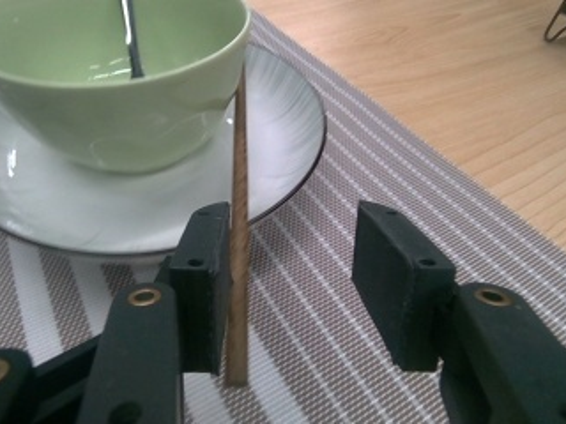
what is distance of the plate @ x=11, y=189 to the camera -> 16.9 centimeters
what is distance of the surface at x=444, y=87 to the camera -> 29.1 centimeters
what is distance of the surface at x=474, y=348 to the camera -> 6.3 centimeters
what is distance of the surface at x=223, y=225 to the camera -> 9.0 centimeters
what is distance of the surface at x=305, y=82 to the camera -> 21.7 centimeters
what is distance of the surface at x=204, y=218 to the camera -> 9.2 centimeters
Need depth of the surface at x=382, y=27 from the camera. -> 35.2 centimeters
